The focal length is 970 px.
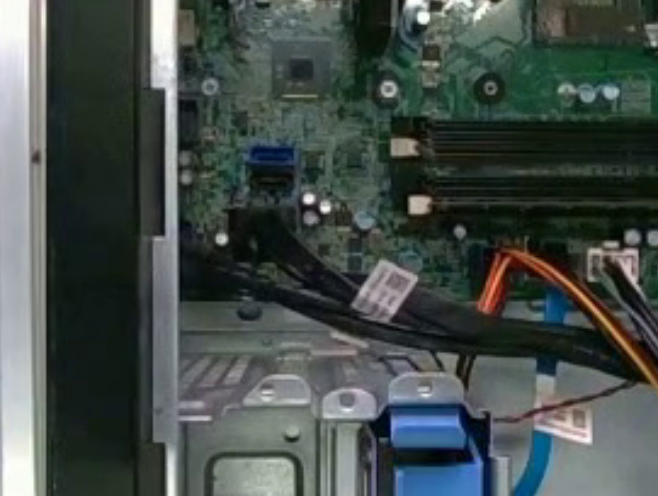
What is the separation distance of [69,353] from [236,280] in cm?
11.6

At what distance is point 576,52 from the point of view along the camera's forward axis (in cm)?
36.7

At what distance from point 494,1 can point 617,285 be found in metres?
0.118

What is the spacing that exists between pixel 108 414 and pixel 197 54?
0.624 feet

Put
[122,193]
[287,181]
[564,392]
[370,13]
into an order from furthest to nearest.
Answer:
[287,181], [564,392], [370,13], [122,193]

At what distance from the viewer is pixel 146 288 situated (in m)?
0.208

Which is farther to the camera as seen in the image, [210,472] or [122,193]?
[210,472]

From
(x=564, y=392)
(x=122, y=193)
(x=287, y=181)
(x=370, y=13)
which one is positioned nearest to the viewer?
(x=122, y=193)

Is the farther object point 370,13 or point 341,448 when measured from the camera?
point 370,13

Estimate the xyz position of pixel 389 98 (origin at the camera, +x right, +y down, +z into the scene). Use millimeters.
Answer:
(23, -56, 361)

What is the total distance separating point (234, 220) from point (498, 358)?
0.339ft

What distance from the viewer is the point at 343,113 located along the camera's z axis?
0.363 metres

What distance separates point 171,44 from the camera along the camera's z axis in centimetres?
21.2

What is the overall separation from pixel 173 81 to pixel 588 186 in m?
0.196

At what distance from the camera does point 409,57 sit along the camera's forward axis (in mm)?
365

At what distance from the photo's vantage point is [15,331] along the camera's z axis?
1.247 ft

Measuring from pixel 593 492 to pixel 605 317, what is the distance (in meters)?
0.103

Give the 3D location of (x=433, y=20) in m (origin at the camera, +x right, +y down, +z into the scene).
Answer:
(0.040, -0.086, 0.365)

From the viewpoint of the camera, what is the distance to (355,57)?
0.363 metres

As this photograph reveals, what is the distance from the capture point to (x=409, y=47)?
1.195ft

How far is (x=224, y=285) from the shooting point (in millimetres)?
323

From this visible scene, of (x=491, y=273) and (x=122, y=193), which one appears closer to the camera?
(x=122, y=193)

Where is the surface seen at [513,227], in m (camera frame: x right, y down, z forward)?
(0.069, -0.008, 0.359)
